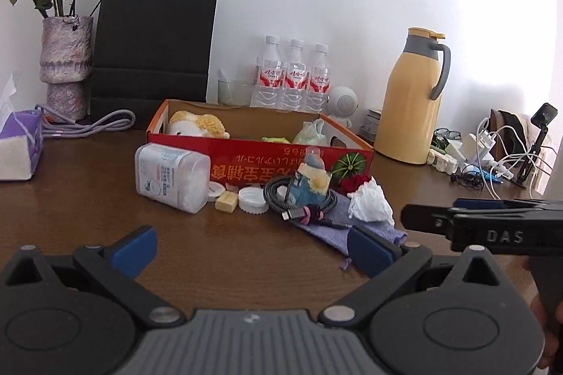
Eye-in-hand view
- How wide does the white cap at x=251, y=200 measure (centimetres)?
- Roughly 3.2 centimetres.
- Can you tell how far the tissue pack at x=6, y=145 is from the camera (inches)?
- Roughly 11.6 inches.
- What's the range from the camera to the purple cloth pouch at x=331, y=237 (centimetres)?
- Roughly 31.2 centimetres.
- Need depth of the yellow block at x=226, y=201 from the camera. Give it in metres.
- Roughly 0.351 metres.
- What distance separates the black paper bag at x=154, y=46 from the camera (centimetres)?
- Roughly 56.2 centimetres.
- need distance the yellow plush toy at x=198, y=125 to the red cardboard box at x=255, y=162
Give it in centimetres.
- Roughly 16.3 centimetres.
